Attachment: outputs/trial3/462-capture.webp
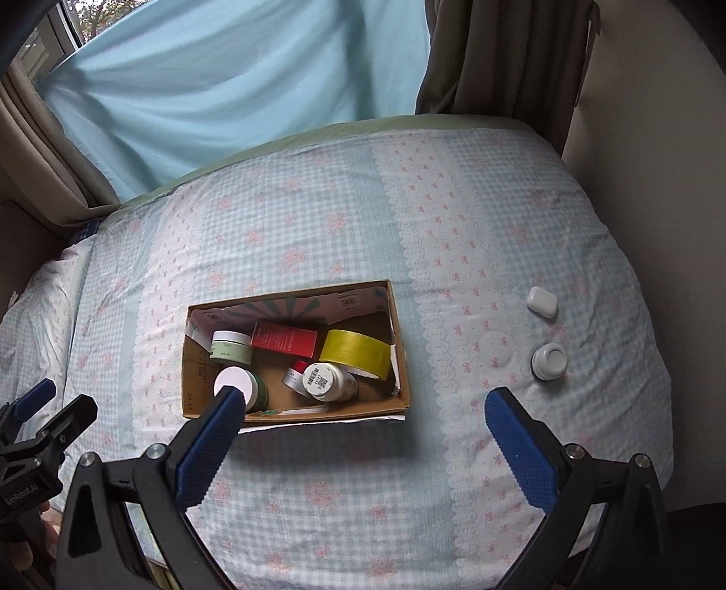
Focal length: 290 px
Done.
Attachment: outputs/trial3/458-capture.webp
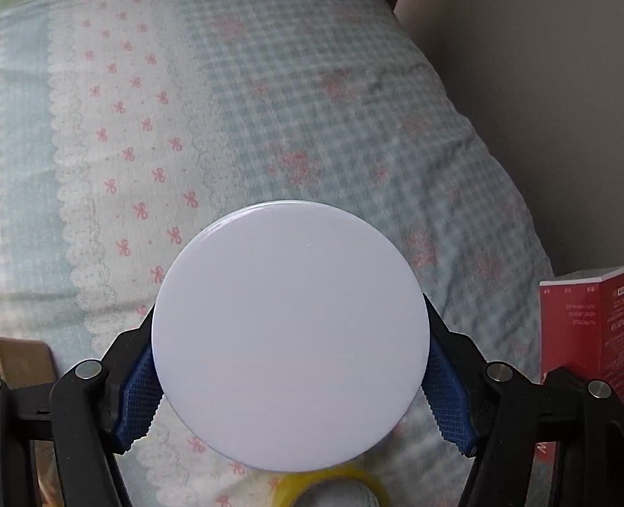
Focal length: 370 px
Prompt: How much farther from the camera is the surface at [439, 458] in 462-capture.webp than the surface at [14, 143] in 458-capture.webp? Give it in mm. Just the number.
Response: 66

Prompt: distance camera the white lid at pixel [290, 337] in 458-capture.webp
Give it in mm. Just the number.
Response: 86

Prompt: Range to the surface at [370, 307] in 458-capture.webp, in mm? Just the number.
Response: 90

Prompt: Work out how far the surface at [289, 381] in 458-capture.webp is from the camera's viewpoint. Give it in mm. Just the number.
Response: 84

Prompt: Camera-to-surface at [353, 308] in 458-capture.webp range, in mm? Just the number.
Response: 89

